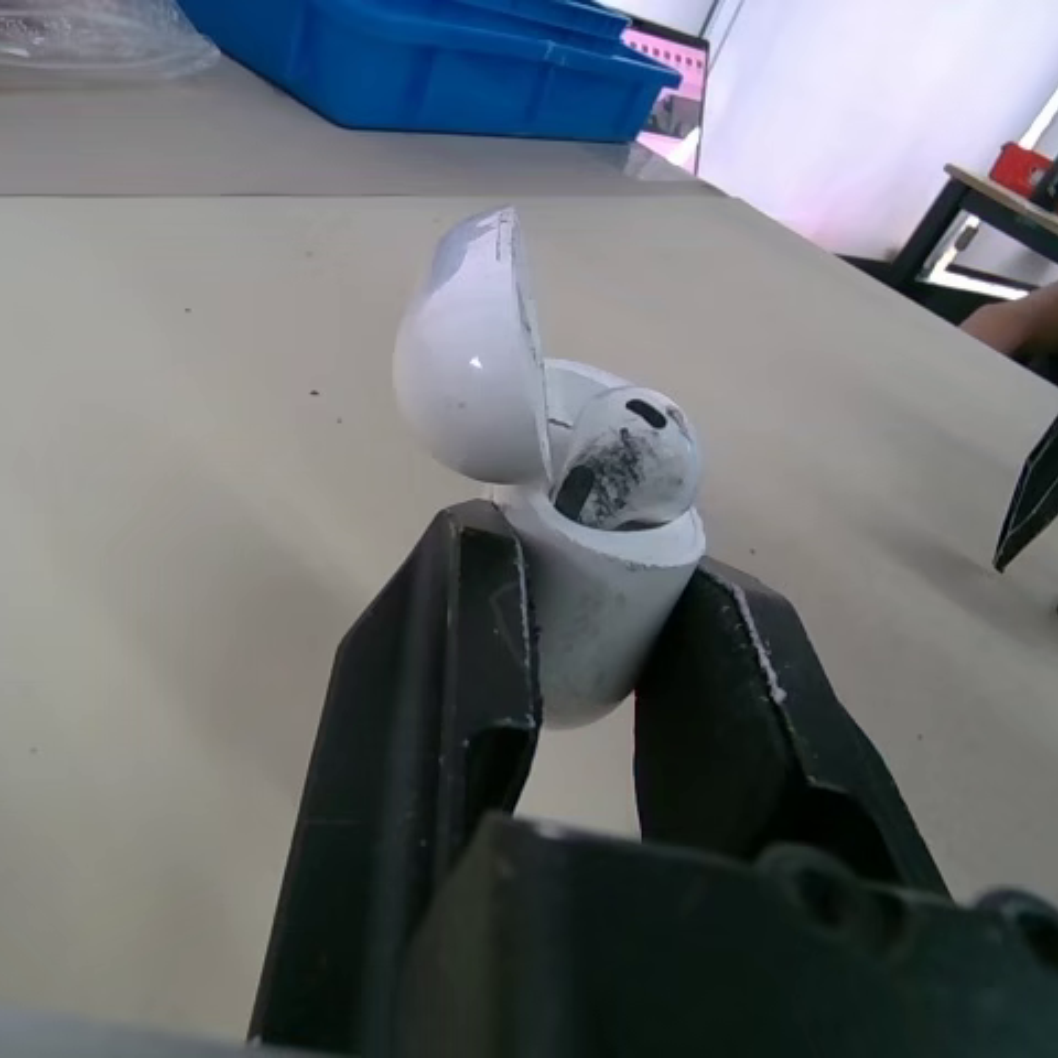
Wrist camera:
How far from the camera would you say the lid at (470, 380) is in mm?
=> Approximately 70 mm
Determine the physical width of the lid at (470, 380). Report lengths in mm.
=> Approximately 12 mm
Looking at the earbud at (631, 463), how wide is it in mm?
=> Approximately 12 mm
